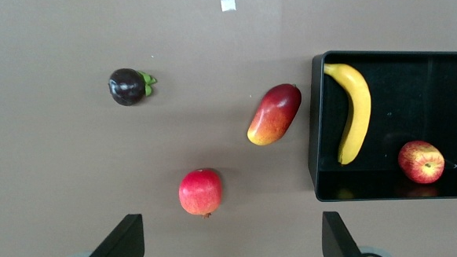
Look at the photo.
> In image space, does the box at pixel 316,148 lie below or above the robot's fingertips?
The box at pixel 316,148 appears above the robot's fingertips in the picture.
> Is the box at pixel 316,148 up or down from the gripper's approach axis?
You'd move down.
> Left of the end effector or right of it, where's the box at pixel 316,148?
I'd say right.
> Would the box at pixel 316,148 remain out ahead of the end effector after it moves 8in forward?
yes
